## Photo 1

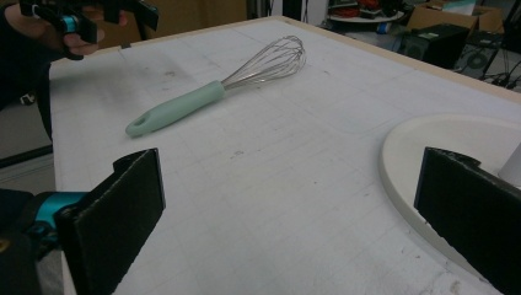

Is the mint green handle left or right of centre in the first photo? left
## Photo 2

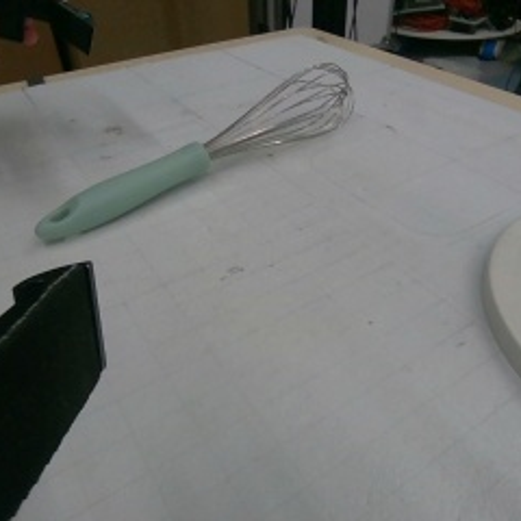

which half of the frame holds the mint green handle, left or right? left
